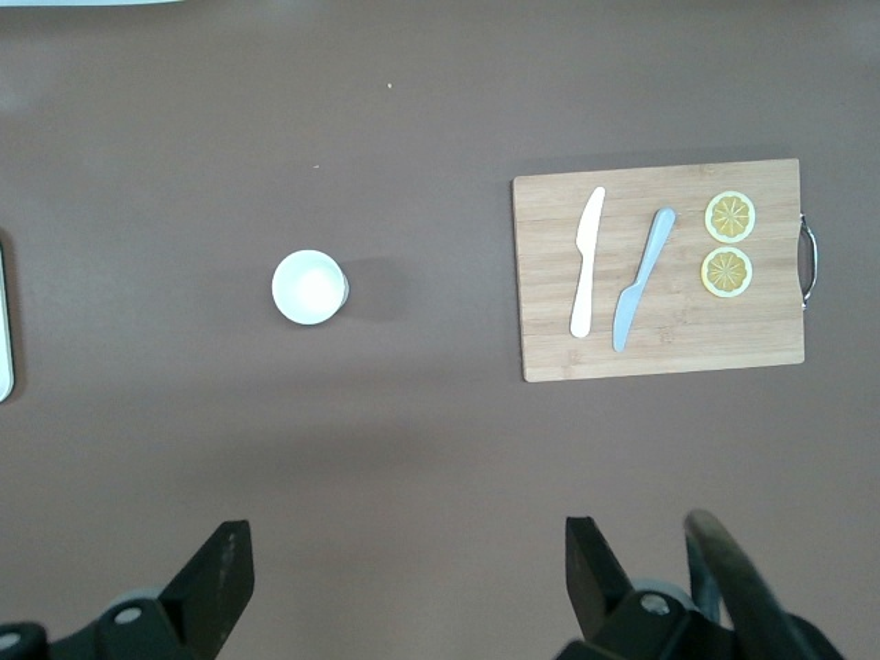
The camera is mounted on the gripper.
(1) quick check: the cup left or right of the tool tip
Format: JSON
Solution: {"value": "left"}
(2) Forward distance along the gripper's axis, fingertips to the cup? I need it in centimeters. Format: JSON
Solution: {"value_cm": 41.3}
